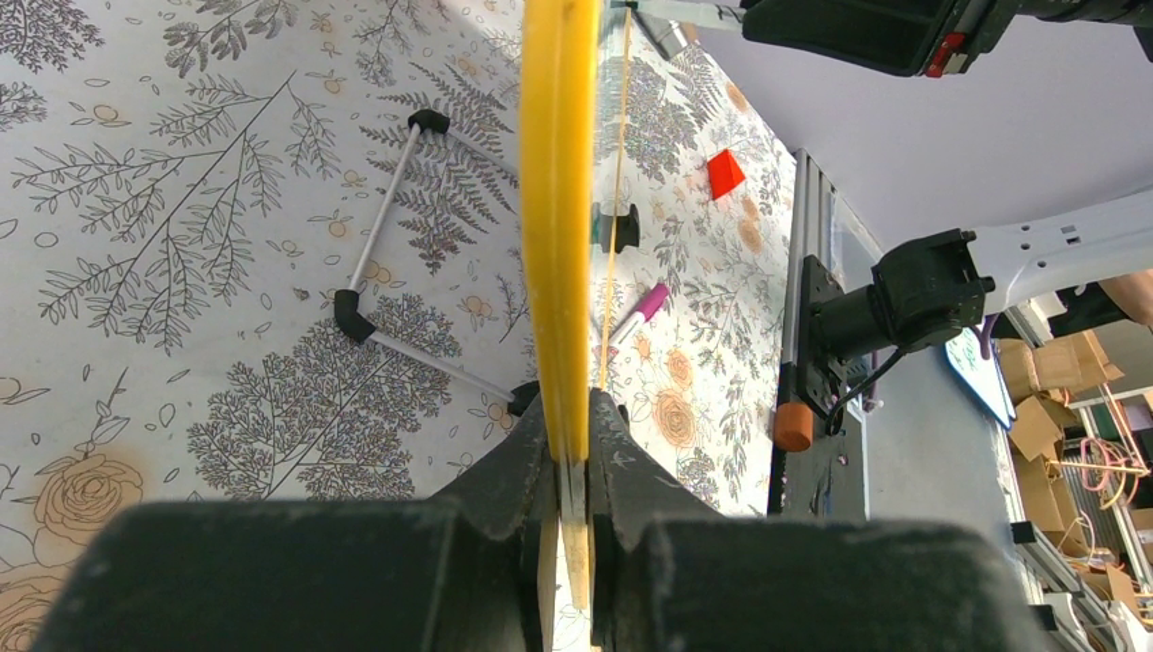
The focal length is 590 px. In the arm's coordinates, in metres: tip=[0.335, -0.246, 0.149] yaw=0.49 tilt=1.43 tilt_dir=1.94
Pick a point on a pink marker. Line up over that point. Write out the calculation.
Pink marker: at (650, 304)
Where the gripper would land: (363, 504)
Error right in the image ≈ 0.177 m
Error up in the image ≈ 0.165 m
Image right, in the arm's axes = (cos(yaw), sin(yaw)) = (cos(0.49), sin(0.49)) = (0.882, 0.471)
Image up, in the arm's axes = (-sin(yaw), cos(yaw)) = (-0.471, 0.882)
Move = error right · image right + error up · image up = 0.177 · (0.882, 0.471) + 0.165 · (-0.471, 0.882) = (0.078, 0.229) m
New position = tip + move = (0.335, -0.246) + (0.078, 0.229) = (0.413, -0.017) m
Distance to move = √(0.078² + 0.229²) = 0.242 m
Already lined up (within 0.02 m)? 0.242 ≥ 0.02, so no
